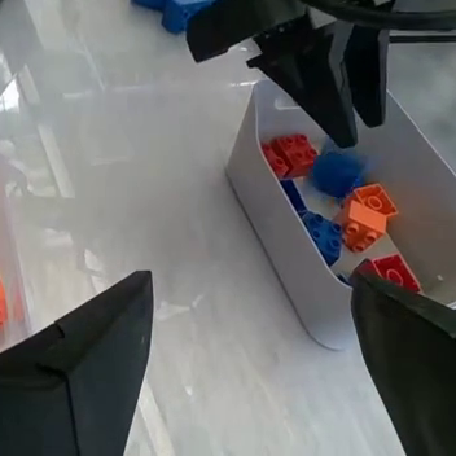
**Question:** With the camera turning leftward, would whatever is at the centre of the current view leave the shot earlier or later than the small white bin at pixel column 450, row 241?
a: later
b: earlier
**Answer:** a

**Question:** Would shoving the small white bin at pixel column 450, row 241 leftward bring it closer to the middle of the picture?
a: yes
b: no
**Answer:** a

